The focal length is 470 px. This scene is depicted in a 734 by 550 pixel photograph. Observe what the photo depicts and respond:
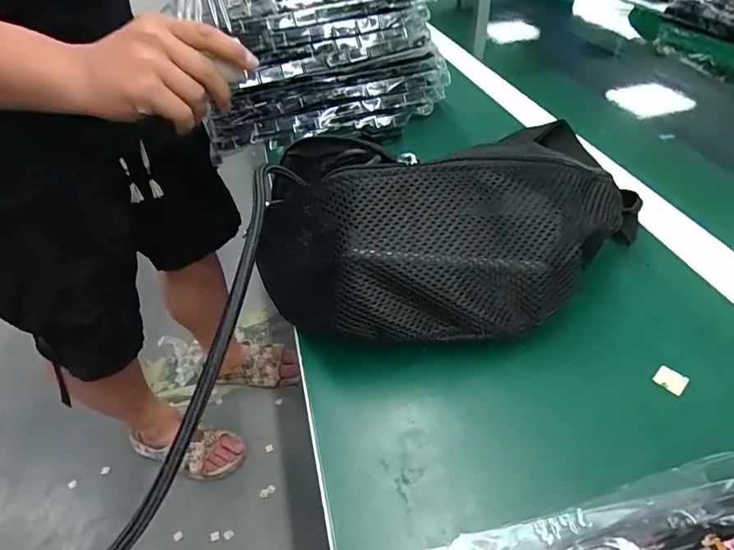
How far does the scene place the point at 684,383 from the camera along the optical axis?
285 mm

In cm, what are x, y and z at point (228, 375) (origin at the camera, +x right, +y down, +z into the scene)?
(-32.9, 23.7, 111.7)

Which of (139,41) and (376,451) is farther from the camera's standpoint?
(139,41)

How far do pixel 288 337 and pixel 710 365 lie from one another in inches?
41.30

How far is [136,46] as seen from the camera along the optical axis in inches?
14.32

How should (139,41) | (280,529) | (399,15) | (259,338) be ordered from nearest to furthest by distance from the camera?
1. (139,41)
2. (399,15)
3. (280,529)
4. (259,338)

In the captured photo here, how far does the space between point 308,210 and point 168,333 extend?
1.085 metres

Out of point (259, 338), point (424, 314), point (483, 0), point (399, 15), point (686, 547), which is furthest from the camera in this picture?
point (483, 0)

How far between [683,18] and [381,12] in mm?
633

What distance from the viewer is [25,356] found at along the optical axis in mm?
1240

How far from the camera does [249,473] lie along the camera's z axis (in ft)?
3.236

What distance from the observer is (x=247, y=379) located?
3.712ft

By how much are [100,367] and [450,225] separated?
66.3 centimetres

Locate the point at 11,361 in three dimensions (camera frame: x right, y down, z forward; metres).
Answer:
(-0.943, 0.230, 1.246)

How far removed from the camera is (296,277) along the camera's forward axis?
12.41 inches

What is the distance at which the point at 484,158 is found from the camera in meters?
0.302

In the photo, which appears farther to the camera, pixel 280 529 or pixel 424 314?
pixel 280 529

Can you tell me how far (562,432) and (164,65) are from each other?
0.395m

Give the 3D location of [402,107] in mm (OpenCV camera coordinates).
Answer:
(43, -202, 566)

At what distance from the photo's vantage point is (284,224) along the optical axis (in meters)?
0.333

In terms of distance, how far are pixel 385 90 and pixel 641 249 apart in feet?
1.081

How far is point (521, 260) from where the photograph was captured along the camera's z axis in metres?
0.285

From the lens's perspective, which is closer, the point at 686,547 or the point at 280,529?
the point at 686,547
